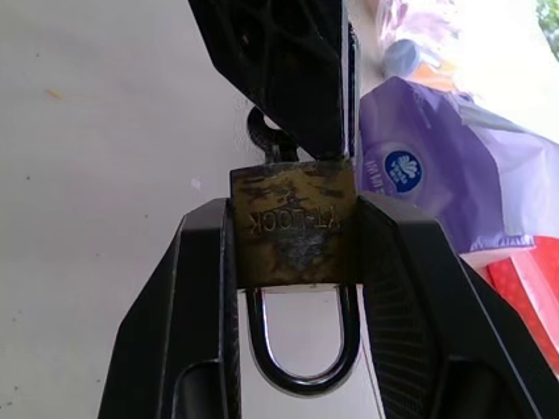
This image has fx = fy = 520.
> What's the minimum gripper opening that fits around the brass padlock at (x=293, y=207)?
0.022 metres
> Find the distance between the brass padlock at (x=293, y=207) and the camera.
0.097 metres
